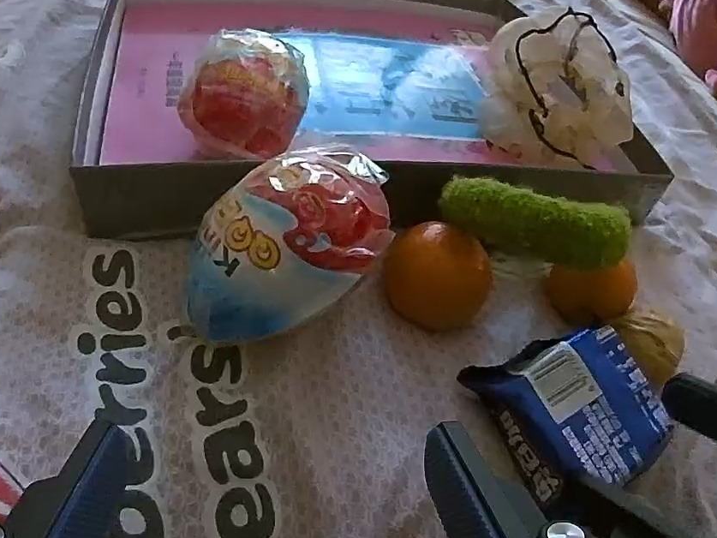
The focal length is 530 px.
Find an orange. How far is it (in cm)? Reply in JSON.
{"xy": [439, 277], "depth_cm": 17.8}
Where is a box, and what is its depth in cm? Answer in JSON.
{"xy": [140, 176], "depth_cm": 18.4}
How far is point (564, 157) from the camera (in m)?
0.232
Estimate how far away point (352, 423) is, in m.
0.160
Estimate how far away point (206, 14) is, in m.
0.325
